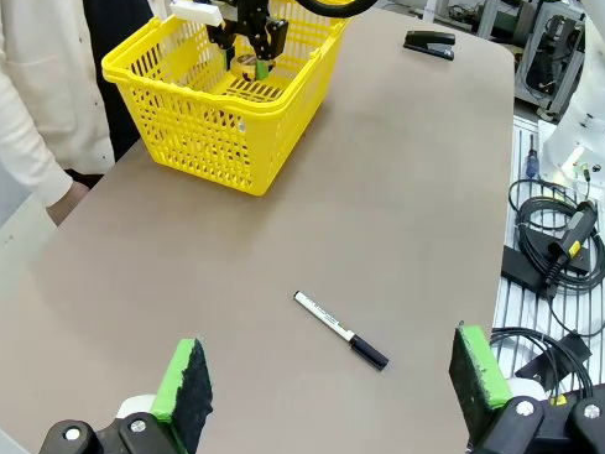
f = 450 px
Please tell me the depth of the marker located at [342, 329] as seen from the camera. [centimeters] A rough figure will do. 51 centimeters.
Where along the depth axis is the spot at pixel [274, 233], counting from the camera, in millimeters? 600 millimeters.
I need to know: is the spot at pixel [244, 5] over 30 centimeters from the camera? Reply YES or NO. YES.
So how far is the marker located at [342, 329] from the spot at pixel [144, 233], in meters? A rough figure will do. 0.29 meters.
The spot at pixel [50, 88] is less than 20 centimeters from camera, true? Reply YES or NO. NO.
